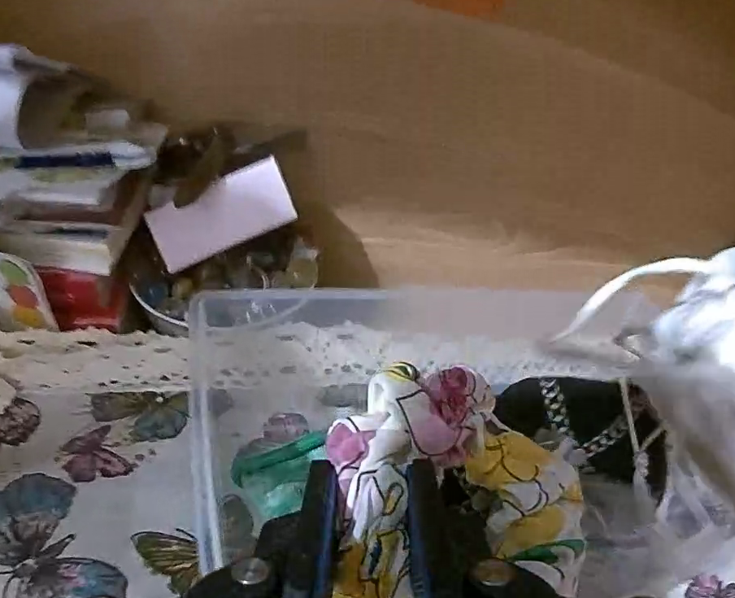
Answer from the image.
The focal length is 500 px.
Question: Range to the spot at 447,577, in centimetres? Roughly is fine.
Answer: 7

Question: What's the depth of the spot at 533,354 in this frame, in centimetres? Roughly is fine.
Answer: 29

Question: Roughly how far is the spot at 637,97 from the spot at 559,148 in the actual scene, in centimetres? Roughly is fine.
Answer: 8

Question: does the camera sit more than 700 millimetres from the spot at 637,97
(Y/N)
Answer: N.

